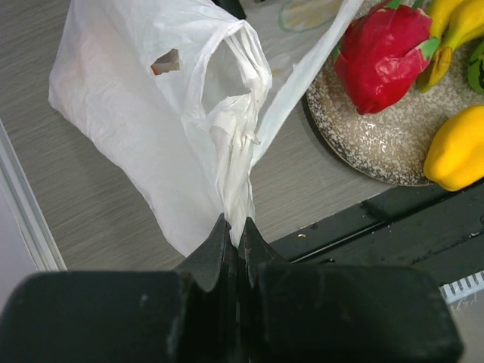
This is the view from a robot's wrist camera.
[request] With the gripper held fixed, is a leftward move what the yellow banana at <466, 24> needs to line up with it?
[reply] Yes.
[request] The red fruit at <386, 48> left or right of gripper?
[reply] Right.
